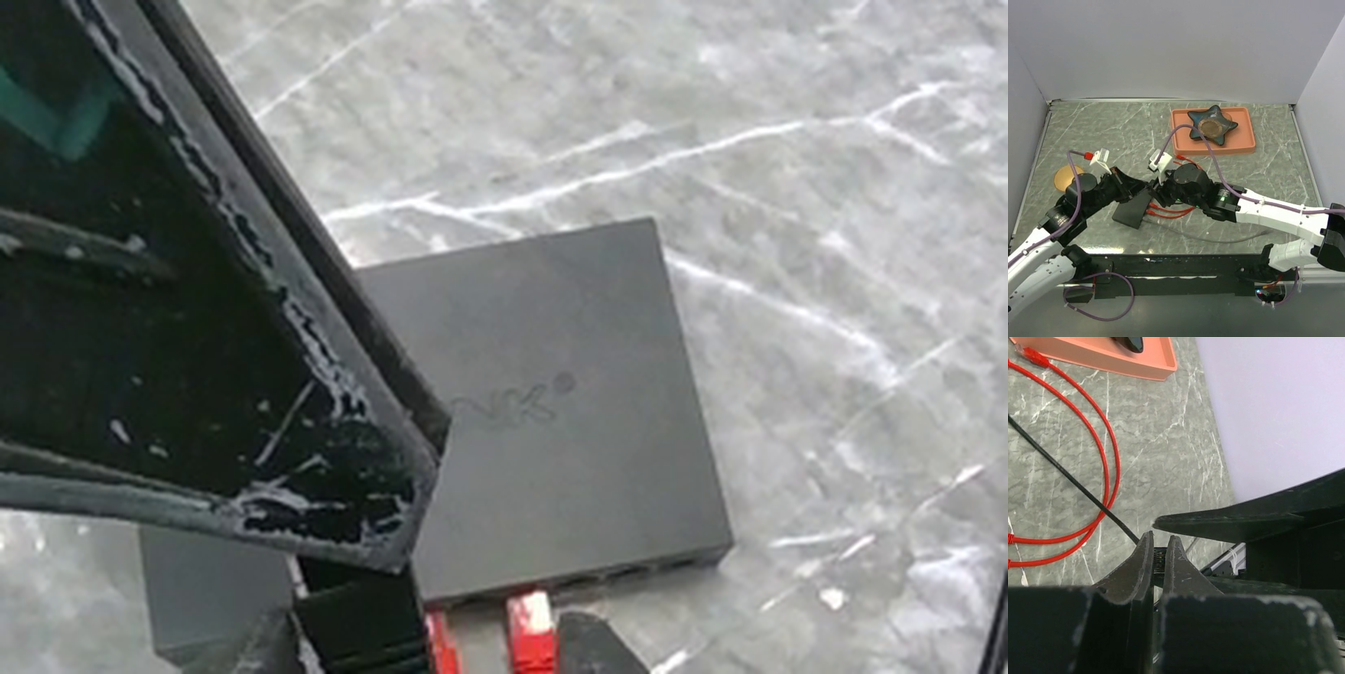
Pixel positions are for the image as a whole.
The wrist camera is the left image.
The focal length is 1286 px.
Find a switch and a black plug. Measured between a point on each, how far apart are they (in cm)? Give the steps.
Switch: pixel (525, 391), depth: about 35.6 cm
Black plug: pixel (365, 655), depth: about 14.1 cm
Gap across the image: about 5.2 cm
Depth gap = 35.6 - 14.1 = 21.5 cm
Straight-line distance = sqrt(gap across the image^2 + depth gap^2) = sqrt(5.2^2 + 21.5^2) = 22.1 cm
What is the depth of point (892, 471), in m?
0.376
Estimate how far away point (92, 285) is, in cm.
11.5
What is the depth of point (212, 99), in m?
0.116
